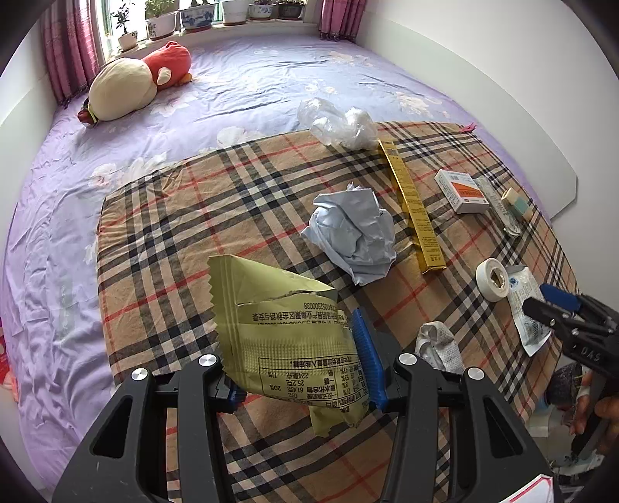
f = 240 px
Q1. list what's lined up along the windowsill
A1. several potted plants

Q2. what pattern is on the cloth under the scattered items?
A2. It's a tan plaid with black, white and red lines.

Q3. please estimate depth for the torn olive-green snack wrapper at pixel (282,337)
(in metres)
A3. 0.072

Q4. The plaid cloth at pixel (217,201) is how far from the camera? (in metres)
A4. 0.179

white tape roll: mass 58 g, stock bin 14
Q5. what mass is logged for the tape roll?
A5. 58 g

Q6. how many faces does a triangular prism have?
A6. 5 faces

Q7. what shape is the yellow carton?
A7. It's a long, thin rectangular box.

